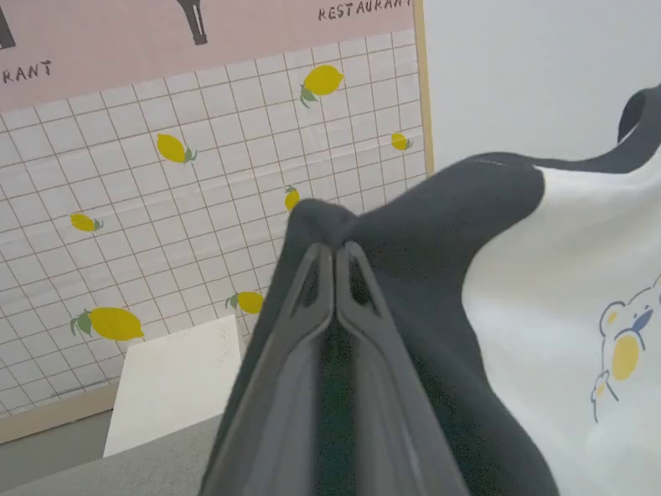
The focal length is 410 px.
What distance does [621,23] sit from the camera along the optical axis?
1046 millimetres

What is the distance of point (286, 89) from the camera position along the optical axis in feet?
2.30

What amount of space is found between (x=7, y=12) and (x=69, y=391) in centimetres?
69.8

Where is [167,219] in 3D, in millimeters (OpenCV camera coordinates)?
(-296, -53, 735)

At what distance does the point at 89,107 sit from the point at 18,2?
0.16 metres

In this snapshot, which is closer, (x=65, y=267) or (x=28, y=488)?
(x=28, y=488)

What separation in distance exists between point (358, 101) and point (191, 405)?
23.56 inches

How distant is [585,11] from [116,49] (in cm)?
108.3

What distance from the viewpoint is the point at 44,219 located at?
67.1 cm

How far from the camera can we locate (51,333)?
2.506 ft

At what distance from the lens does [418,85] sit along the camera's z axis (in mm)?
773

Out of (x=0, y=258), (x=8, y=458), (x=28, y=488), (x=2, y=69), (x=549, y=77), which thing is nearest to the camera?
(x=28, y=488)

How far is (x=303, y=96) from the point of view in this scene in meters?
0.71

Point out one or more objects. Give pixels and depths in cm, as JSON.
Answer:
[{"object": "white box", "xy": [172, 380], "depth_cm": 73.0}]

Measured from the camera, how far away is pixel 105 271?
743mm

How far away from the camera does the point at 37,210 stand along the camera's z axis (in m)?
0.66

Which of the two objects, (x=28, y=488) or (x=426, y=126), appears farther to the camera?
(x=426, y=126)

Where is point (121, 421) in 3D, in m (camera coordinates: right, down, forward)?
(-0.339, 0.282, 0.664)
